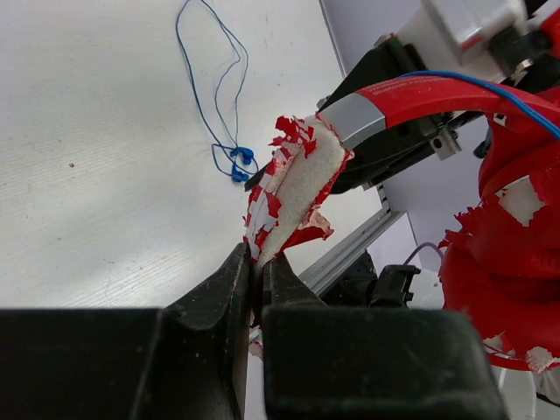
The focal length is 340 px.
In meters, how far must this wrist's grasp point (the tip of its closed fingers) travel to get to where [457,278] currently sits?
0.10

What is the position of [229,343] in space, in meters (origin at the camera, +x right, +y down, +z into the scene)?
(-0.009, 0.027, 0.070)

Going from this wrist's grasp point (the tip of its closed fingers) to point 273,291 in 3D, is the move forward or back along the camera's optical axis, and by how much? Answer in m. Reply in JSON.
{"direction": "back", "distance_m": 0.059}

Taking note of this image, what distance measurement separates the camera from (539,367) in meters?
0.15

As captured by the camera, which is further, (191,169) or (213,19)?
(213,19)

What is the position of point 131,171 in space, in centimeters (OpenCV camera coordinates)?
(-16.3, -4.9, 39.5)

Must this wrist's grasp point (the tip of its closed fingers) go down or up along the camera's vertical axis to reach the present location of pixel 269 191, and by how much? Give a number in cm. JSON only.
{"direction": "up", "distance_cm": 2.4}

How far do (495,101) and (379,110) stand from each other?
41mm

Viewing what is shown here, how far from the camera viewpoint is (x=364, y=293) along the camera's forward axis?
1.896ft

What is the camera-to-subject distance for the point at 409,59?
191 mm

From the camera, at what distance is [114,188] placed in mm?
380

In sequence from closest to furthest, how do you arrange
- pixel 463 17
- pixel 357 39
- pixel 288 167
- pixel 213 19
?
pixel 288 167 < pixel 463 17 < pixel 213 19 < pixel 357 39

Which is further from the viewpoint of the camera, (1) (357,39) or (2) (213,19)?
(1) (357,39)

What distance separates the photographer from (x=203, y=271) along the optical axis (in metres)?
0.45

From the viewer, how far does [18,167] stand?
32.3 cm

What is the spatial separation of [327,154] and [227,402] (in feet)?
0.23

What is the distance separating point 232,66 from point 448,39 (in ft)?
1.30

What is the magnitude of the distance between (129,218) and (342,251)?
39.5 centimetres

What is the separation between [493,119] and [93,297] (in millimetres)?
376

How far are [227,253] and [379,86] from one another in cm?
39.0

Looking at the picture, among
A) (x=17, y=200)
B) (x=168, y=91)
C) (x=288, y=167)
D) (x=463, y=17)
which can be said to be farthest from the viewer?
(x=168, y=91)

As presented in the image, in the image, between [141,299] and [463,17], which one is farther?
[141,299]

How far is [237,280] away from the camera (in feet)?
0.33

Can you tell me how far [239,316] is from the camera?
0.09 m

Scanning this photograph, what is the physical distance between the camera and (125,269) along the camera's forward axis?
1.251 ft

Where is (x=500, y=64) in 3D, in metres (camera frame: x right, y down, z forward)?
(0.107, -0.070, 0.160)

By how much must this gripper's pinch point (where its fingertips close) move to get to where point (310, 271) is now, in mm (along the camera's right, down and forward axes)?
(67, 82, 430)
